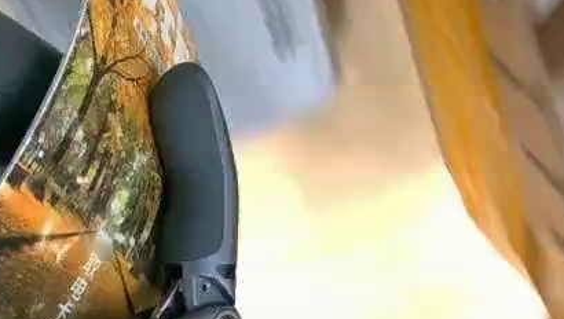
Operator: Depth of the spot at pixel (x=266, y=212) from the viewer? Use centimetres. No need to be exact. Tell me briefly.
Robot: Around 27 cm.
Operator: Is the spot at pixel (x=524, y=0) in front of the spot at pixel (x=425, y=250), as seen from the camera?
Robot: Yes.
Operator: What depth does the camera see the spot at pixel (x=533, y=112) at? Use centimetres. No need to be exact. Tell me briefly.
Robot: Roughly 15 cm.
